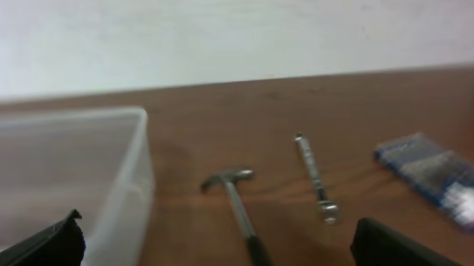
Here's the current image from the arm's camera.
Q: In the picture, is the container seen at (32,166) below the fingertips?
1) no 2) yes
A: 1) no
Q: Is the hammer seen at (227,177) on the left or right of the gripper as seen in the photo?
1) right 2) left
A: 1) right
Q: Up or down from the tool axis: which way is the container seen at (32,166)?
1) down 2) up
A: 1) down
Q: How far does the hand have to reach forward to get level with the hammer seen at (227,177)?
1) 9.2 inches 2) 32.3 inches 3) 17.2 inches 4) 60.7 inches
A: 1) 9.2 inches
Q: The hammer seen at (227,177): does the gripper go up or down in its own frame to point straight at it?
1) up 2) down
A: 2) down
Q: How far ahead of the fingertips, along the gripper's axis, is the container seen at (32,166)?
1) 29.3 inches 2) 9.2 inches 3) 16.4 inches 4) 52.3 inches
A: 2) 9.2 inches
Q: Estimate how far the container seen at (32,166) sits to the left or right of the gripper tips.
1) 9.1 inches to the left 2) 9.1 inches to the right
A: 1) 9.1 inches to the left
